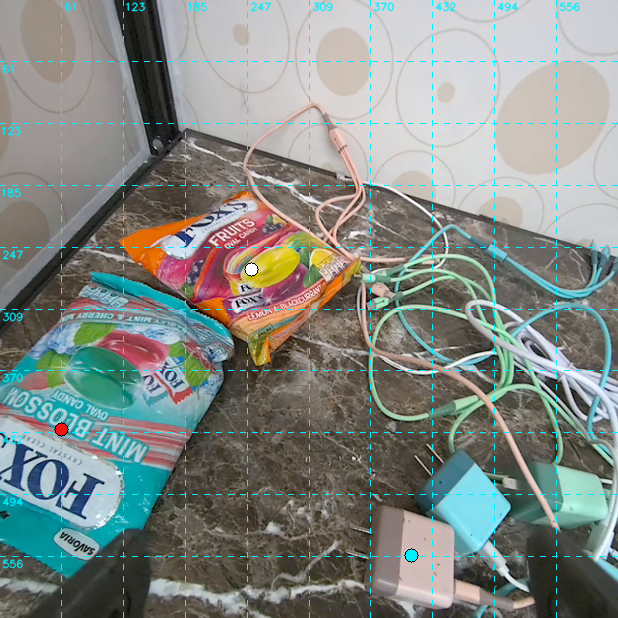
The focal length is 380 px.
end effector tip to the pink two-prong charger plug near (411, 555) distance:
14 cm
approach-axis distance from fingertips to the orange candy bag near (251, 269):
24 cm
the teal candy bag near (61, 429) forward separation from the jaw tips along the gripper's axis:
12 cm
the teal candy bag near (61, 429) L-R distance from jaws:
left by 16 cm
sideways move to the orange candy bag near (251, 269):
left by 7 cm
